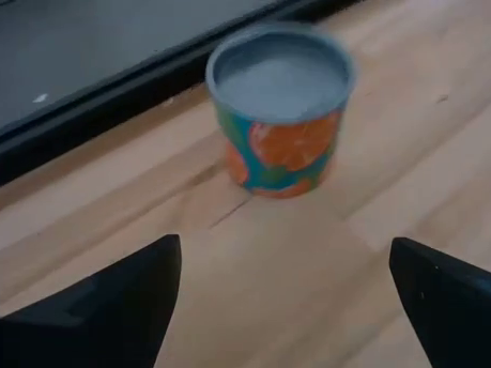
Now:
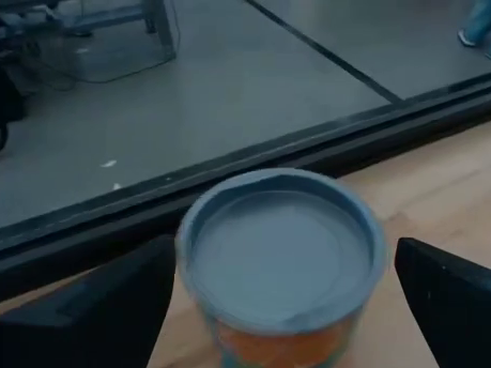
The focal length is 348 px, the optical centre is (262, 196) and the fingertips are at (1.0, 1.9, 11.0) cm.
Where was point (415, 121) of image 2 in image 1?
out of view
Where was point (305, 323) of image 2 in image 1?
[314, 113]
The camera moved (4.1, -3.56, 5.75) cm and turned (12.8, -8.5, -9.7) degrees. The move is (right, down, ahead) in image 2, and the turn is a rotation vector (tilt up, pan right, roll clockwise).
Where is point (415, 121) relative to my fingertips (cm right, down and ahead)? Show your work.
In image 1: out of view, so can't triangulate
Estimated depth ≈ 23.6 cm
Right of the camera = (x - centre x) * depth / focal length = (415 - 262) * 23.6 / 348 = 10.4 cm
Down from the camera = (y - centre y) * depth / focal length = (121 - 196) * 23.6 / 348 = -5.1 cm
From the fingertips = (right, down, depth) - fingertips = (10.4, -5.1, 23.6) - (1.0, 1.9, 11.0) = (9.4, -7.0, 12.6) cm
Between the fingers? no
